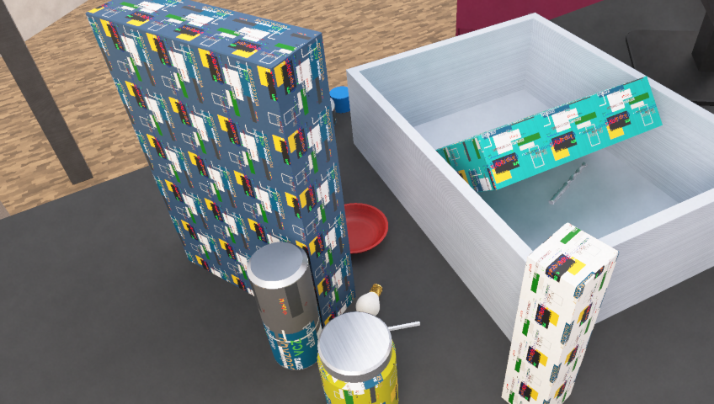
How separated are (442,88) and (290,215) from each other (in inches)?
16.54

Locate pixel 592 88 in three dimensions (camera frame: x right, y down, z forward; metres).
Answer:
(0.310, -0.149, 0.749)

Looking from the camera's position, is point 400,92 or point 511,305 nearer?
point 511,305

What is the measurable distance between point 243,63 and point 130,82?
16.2 cm

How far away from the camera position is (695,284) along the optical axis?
596mm

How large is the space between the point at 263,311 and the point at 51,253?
0.363 meters

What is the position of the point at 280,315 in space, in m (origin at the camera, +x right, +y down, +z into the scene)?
(-0.066, 0.098, 0.494)

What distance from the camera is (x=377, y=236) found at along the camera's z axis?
0.673 metres

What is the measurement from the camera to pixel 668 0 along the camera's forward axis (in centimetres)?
107.9

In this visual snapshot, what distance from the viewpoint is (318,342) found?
462 millimetres

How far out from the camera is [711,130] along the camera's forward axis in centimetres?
60.6

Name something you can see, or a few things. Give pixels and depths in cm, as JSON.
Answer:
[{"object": "can", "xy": [286, 303], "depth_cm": 48.4}, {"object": "cylinder", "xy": [340, 98], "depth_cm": 86.7}, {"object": "bulb", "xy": [370, 300], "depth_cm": 58.3}, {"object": "box", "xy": [556, 316], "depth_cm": 39.8}]

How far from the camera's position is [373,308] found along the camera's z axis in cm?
58.2

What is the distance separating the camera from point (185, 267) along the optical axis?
0.671 m

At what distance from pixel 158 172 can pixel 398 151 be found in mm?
268

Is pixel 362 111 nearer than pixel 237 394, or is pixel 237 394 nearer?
pixel 237 394

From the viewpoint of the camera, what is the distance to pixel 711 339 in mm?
547

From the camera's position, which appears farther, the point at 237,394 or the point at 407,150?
the point at 407,150
